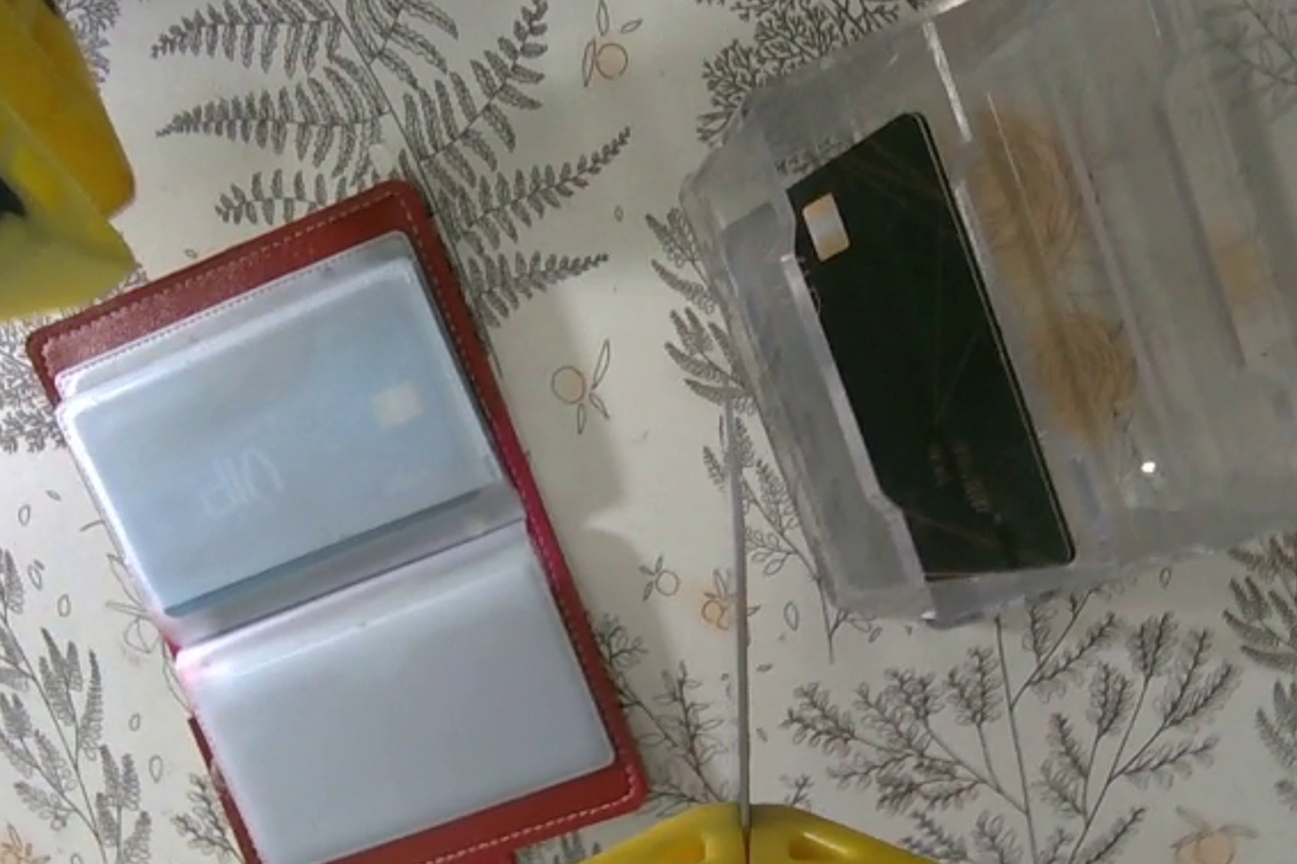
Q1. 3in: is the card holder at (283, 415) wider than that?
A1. Yes.

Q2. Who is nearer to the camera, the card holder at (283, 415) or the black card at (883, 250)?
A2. The black card.

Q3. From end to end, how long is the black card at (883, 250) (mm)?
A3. 83mm.

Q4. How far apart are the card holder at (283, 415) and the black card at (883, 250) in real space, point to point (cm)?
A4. 14.1cm.

